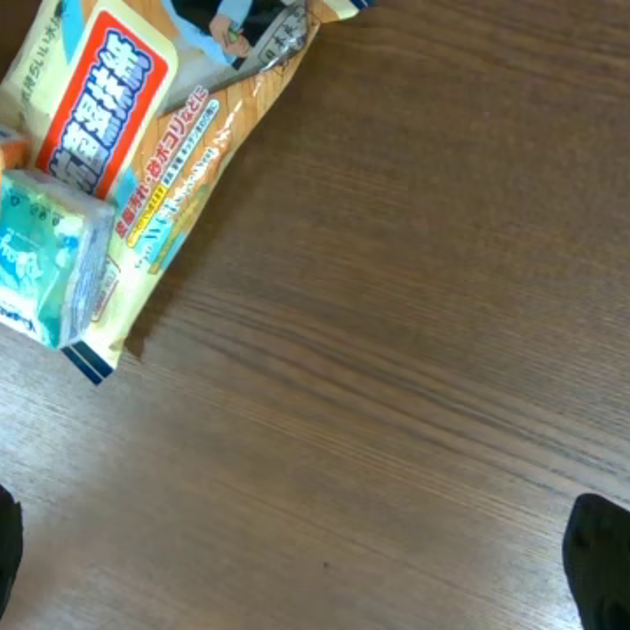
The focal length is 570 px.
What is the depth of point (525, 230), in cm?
24.4
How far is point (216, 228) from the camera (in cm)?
28.7
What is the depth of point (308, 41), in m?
0.230
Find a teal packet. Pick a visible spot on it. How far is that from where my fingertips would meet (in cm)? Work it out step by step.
Where the fingertips would meet: pixel (289, 522), depth ≈ 9.5 cm
Teal packet: pixel (53, 219), depth ≈ 25.0 cm
Forward = object depth - fingertip depth = 25.0 - 9.5 = 15.5 cm
Right of the fingertips ≈ -10.5 cm
Down from the fingertips ≈ -7.6 cm
Straight-line distance = √(forward² + right² + down²) = √(15.5² + (-10.5)² + (-7.6)²) = 20.2 cm
